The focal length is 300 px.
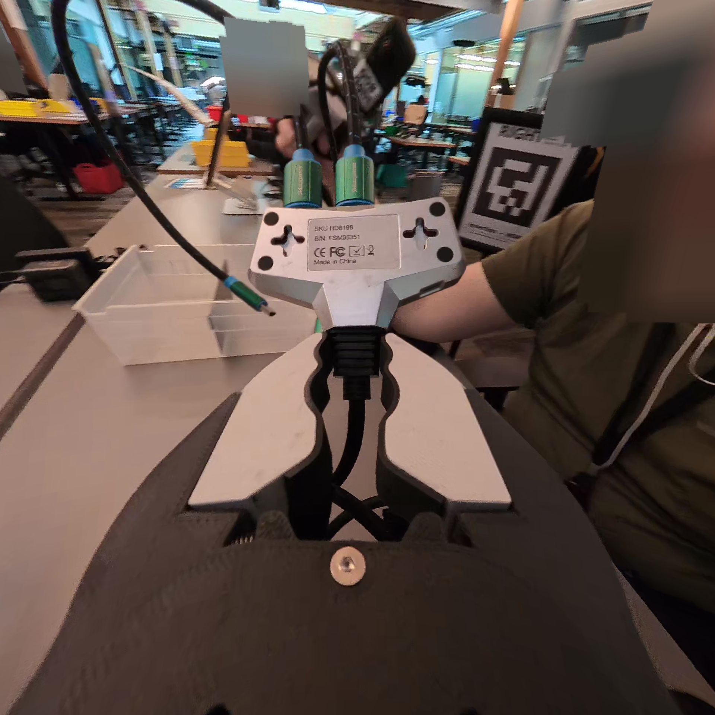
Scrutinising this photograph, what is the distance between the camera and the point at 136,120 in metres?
4.392

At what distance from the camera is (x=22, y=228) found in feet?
2.709

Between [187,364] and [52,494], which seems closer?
[52,494]

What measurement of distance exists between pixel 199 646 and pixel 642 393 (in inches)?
17.11

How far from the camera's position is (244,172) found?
1661 mm

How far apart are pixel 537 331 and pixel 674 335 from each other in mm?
150

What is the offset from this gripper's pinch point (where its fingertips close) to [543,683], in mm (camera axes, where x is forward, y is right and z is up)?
(-105, 24, -51)

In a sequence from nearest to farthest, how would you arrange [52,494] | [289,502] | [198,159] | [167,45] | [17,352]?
1. [289,502]
2. [52,494]
3. [17,352]
4. [198,159]
5. [167,45]

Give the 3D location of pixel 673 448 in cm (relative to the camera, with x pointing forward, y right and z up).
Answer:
(30.0, 31.5, -9.1)

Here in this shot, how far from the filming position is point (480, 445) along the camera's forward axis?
76mm

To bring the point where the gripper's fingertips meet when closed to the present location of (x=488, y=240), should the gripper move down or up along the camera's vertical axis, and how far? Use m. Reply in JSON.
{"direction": "up", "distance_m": 0.317}

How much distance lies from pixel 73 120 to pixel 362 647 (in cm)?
453.5

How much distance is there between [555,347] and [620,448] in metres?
0.140

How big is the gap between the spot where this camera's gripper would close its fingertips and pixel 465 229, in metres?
0.849

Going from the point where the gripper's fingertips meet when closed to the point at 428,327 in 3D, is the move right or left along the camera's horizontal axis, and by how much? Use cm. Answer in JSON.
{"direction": "right", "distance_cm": 11.2}

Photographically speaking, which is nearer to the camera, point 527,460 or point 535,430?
point 527,460

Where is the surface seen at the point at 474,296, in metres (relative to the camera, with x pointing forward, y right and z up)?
(0.432, 0.169, 0.087)

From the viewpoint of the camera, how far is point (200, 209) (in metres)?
1.129

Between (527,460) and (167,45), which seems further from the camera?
(167,45)

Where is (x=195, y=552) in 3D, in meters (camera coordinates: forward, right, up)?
(0.055, -0.030, -0.036)

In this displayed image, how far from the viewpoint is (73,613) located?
0.157ft

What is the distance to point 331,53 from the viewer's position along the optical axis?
181 mm

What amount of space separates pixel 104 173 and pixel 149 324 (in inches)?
178.86

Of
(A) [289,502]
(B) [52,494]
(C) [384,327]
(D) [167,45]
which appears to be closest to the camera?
(A) [289,502]

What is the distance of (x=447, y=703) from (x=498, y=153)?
3.026 feet

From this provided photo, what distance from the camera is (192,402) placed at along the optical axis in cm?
38.7

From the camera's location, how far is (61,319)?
0.506m
